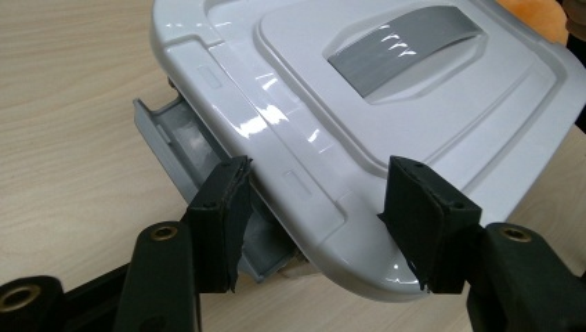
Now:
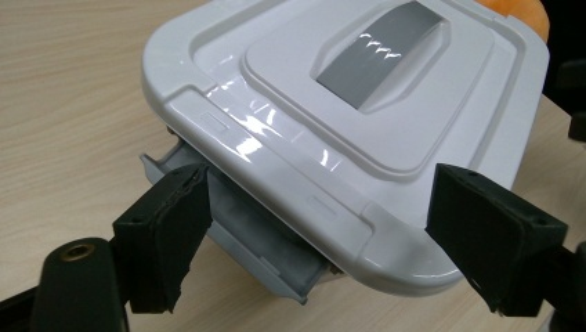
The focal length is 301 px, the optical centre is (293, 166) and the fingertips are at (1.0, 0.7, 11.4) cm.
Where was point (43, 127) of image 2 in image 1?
[49, 109]
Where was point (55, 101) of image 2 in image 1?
[62, 81]
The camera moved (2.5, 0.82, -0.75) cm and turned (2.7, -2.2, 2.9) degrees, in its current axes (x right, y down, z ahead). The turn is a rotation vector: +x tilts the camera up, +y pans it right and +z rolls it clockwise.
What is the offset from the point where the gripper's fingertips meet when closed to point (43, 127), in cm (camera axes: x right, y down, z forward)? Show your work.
Match in image 1: (49, 109)
Lens distortion: small
Corrected for the turn = (49, 109) rotated by (-2.7, 2.2, -2.9) degrees = (67, 137)
Parallax in x = 67 - 43 = 24 px
Pixels from centre = 67 - 293 = -226 px
Depth = (focal length × move right - pixels from centre × move ahead) / parallax = (301 × 2.5 - (-226) × (-0.75)) / 24 = (752.5 - 169.5) / 24 = 583 / 24 = 24.3 cm
Right of the camera ≈ -20.4 cm
Down from the camera ≈ -3.1 cm
Offset = (right, down, depth) - fingertips = (-20.4, -3.1, 24.3) - (1.0, 0.7, 11.4) = (-21.4, -3.8, 12.9) cm
Would the fingertips close on that exact spot? no
